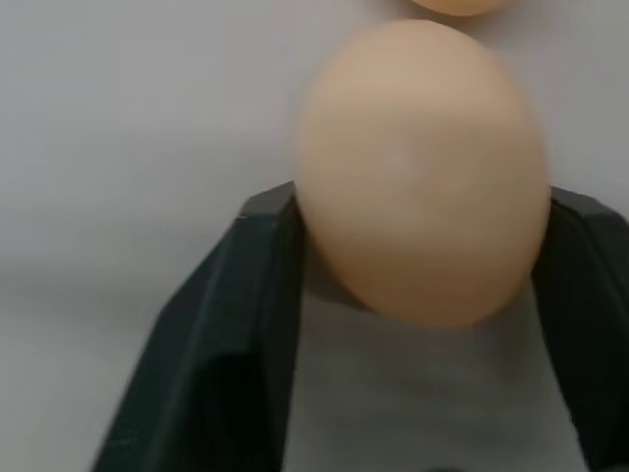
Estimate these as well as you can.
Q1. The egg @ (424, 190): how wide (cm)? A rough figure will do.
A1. The egg @ (424, 190): about 4 centimetres.

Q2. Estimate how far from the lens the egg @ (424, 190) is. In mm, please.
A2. 74 millimetres or so.

